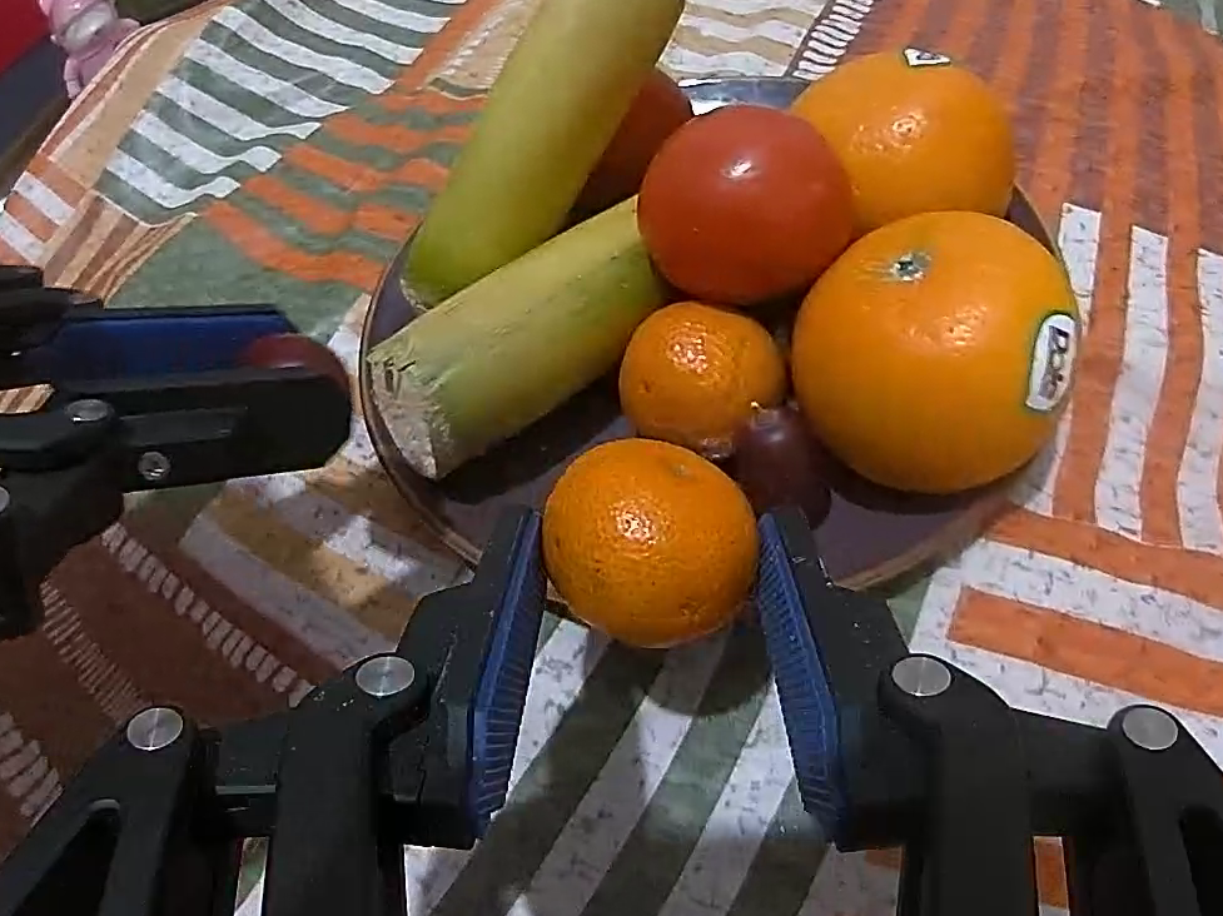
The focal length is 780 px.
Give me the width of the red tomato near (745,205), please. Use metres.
About 0.046 metres.
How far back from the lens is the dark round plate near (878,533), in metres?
Somewhere near 0.152 metres.
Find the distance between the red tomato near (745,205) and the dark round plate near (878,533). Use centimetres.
Close to 7.3 centimetres.
